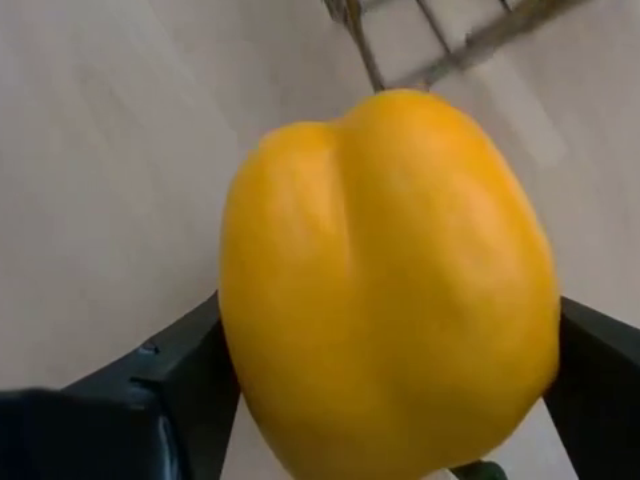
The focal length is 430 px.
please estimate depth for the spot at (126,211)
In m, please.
0.144 m

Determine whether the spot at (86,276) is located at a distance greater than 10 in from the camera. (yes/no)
no

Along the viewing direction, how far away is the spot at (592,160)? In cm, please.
14.2 cm

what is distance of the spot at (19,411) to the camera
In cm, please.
4.0 cm

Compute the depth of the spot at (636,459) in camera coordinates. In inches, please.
2.5 in

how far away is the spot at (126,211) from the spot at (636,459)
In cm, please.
14.4 cm

